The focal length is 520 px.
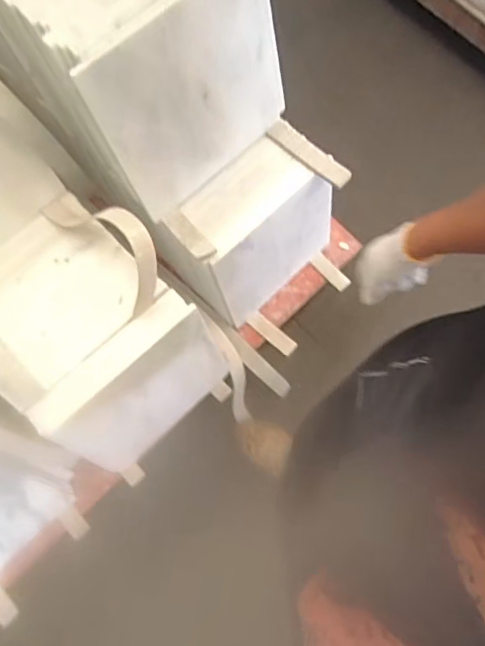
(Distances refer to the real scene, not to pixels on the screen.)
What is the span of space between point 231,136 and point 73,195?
291mm

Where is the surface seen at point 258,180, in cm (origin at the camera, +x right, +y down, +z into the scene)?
(3.1, -26.7, 93.3)

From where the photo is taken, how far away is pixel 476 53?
5.682ft

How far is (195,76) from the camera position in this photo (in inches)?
29.16

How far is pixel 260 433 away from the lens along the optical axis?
49.79 inches

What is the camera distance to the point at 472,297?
3.918ft

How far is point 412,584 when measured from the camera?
759 millimetres

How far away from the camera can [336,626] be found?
0.682 m

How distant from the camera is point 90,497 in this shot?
1.036m

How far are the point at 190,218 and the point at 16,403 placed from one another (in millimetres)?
412

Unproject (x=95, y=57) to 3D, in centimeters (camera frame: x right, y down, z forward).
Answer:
(-17.4, -32.0, 60.7)

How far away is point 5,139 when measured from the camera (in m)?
0.726

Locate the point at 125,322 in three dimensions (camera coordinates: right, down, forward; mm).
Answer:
(-194, -7, 876)

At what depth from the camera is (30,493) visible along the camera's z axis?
947 mm
